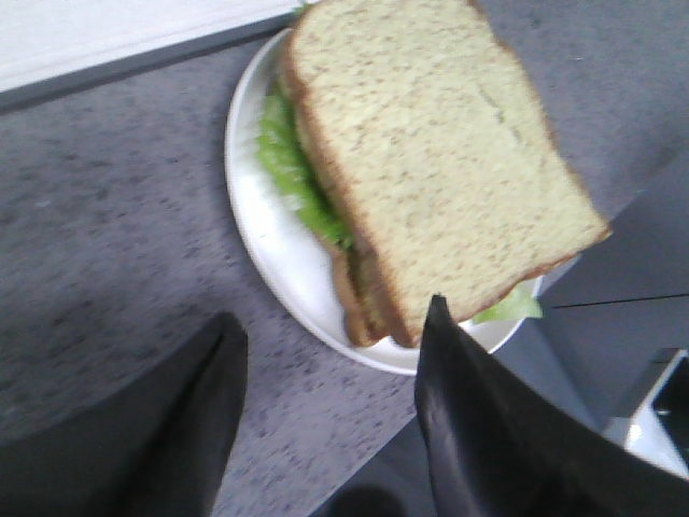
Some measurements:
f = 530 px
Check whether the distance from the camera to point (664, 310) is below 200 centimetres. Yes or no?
yes
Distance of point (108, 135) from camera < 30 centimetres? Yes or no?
yes
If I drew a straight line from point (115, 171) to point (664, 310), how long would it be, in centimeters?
It comes to 119.5 centimetres.
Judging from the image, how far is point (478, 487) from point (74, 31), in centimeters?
Looks like 21.7 centimetres.
